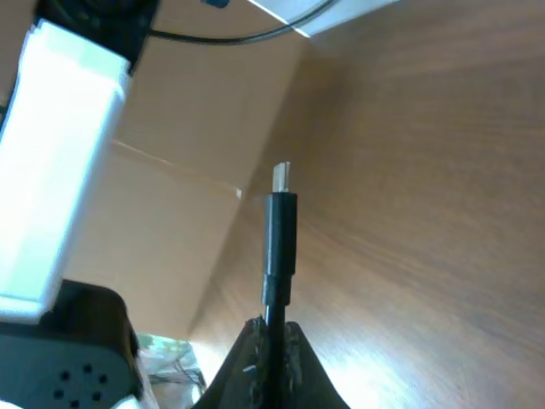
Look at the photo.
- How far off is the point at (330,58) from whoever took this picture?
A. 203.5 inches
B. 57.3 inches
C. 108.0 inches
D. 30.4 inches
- D
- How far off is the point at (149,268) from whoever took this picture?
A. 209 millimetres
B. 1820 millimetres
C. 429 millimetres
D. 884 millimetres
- D
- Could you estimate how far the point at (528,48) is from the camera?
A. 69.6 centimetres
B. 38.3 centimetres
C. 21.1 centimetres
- B
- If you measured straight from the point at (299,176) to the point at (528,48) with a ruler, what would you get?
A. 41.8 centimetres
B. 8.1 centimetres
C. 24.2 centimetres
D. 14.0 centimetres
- A
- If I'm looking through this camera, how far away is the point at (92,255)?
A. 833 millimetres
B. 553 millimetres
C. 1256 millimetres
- A
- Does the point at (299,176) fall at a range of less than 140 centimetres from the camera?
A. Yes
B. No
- A
